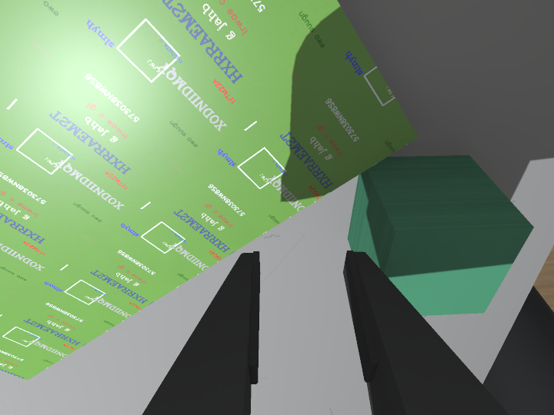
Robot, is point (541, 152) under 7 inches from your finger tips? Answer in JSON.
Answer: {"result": true}
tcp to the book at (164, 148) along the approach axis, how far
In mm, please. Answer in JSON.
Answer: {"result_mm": 27}
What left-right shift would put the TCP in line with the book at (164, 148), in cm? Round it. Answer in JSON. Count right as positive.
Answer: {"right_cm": -4}
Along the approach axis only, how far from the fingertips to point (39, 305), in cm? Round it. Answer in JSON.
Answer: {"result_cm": 2}
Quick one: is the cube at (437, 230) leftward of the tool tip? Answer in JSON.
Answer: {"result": false}
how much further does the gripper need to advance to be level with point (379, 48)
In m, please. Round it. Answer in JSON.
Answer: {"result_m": 0.04}
